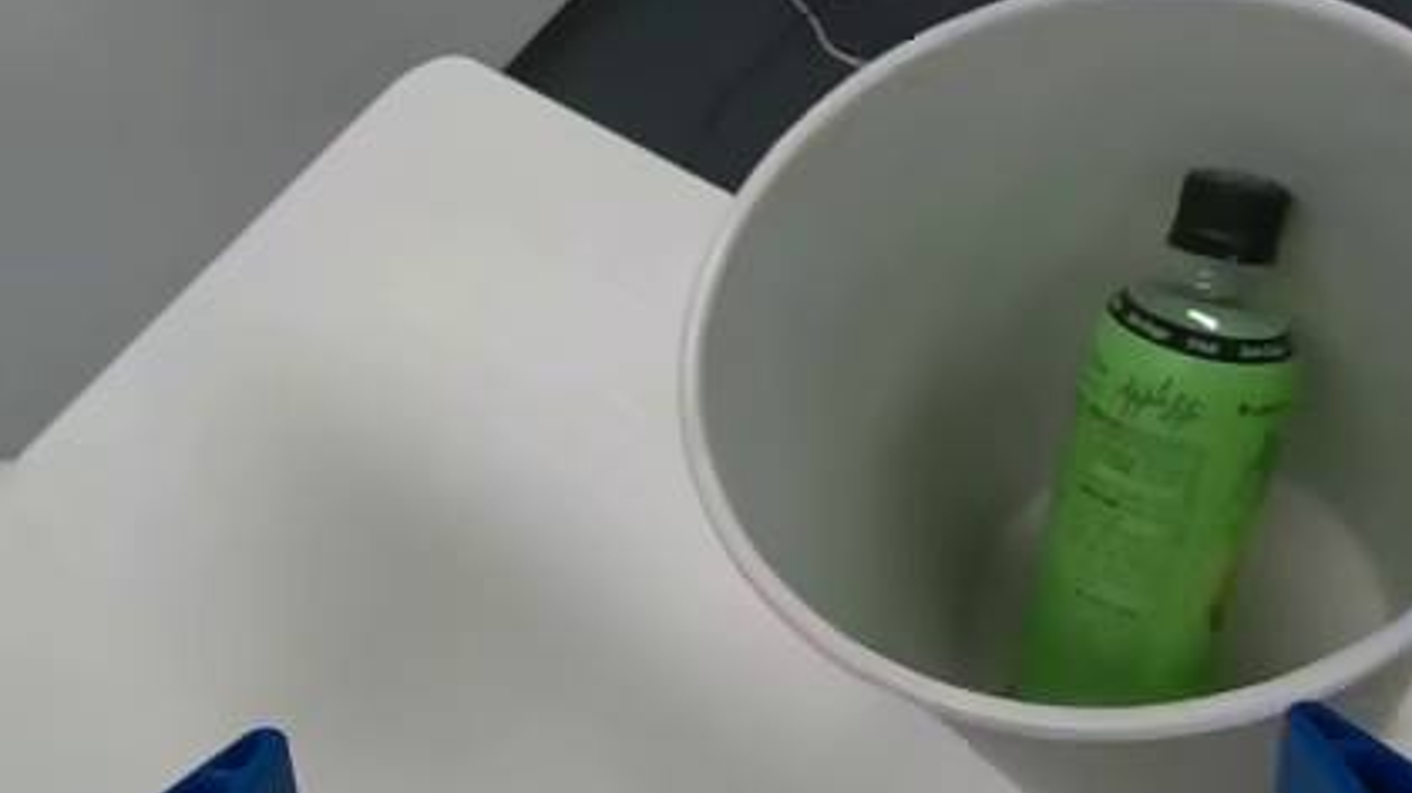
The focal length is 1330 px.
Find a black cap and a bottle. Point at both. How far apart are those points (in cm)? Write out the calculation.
Black cap: pixel (1235, 216), depth ~ 37.1 cm
Bottle: pixel (1178, 418), depth ~ 37.4 cm
Difference across the image ~ 5.9 cm
Depth difference = 37.4 - 37.1 = 0.3 cm
Distance = sqrt(difference across the image**2 + depth difference**2) = sqrt(5.9**2 + 0.3**2) = 5.9 cm
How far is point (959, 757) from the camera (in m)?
0.491
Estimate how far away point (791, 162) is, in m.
0.360
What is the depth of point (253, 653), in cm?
61.8
